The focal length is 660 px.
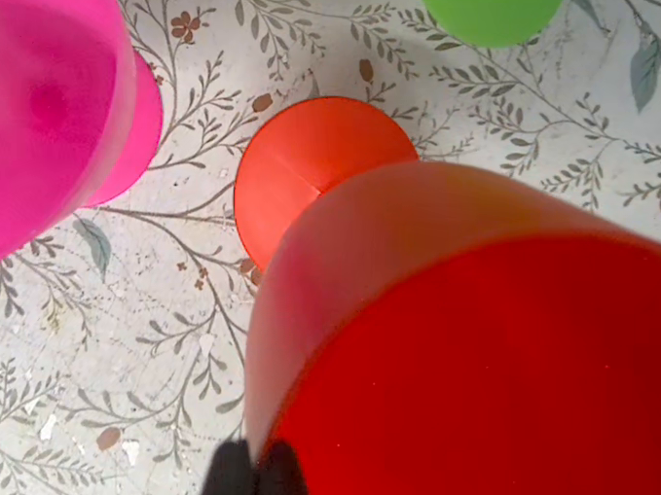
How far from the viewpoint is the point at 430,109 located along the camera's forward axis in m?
0.306

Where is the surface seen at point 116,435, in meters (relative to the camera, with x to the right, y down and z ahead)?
(-0.095, 0.074, 0.296)

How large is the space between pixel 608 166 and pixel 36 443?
284 mm

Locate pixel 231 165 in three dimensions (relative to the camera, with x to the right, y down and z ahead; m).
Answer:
(-0.046, -0.035, 0.291)

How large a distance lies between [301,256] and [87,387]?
0.689ft

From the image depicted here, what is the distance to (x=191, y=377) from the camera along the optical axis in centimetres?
29.9

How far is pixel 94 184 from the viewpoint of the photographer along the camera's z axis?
5.33 inches

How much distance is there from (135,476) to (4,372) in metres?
0.070

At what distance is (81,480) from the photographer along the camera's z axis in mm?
296

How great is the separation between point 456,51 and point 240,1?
103 millimetres

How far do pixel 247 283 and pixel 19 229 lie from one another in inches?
6.61

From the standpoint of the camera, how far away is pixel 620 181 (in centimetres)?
32.7

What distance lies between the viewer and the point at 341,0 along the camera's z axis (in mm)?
292

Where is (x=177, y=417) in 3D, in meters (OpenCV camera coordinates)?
(-0.069, 0.067, 0.300)

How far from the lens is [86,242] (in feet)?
0.930

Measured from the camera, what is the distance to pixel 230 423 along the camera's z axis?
0.305 m

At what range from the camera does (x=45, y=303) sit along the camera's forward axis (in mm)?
284
